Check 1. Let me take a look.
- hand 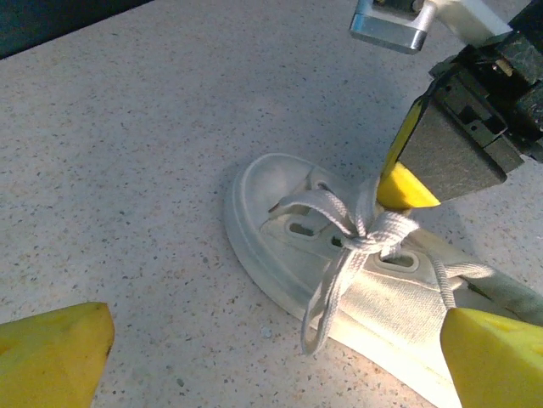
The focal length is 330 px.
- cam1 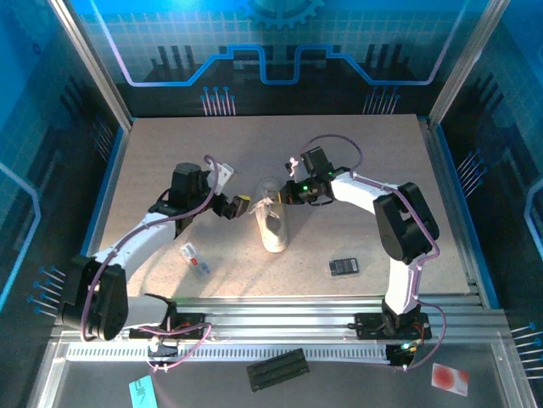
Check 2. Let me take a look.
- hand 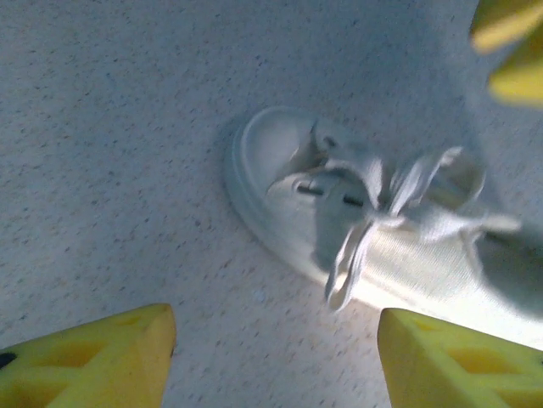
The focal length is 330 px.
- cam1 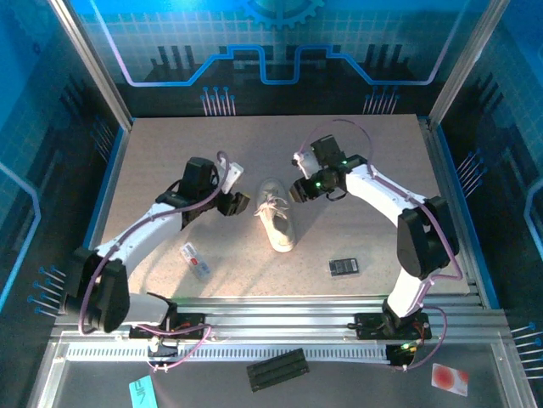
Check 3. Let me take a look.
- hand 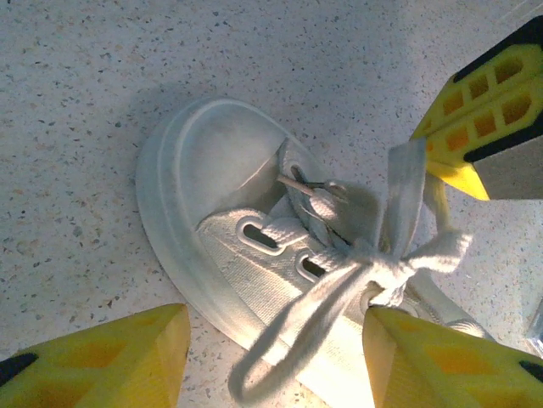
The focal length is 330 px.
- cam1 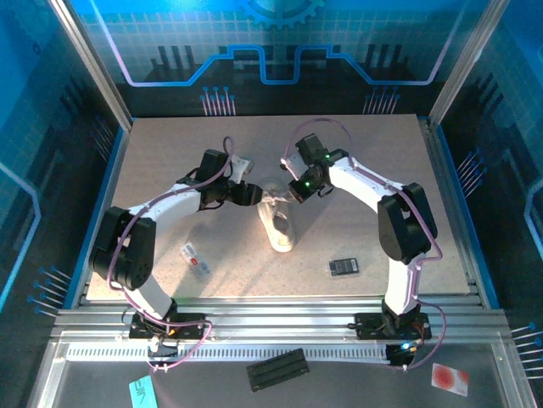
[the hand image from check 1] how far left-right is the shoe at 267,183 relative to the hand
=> left: 0.7 cm
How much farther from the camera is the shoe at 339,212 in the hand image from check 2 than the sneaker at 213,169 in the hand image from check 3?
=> 4.8 cm
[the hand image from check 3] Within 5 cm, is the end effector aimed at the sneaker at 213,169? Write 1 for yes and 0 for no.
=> 1
